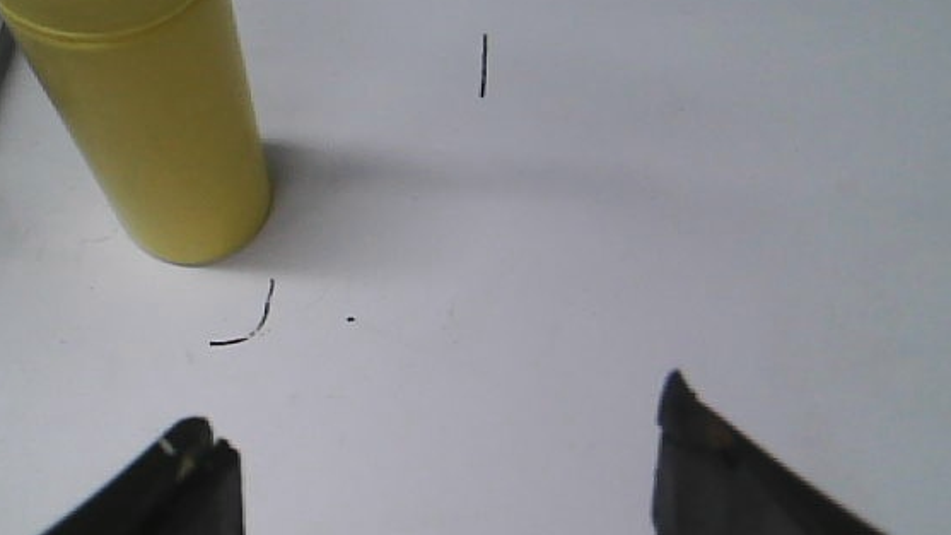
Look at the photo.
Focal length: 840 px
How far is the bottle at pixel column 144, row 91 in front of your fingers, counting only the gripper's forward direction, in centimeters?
14.7
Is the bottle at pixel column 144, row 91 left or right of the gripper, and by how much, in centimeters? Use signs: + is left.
8.7
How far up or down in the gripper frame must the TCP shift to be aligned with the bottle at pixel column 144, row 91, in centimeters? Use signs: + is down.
-2.5
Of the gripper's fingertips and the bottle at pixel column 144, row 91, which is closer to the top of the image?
the bottle at pixel column 144, row 91
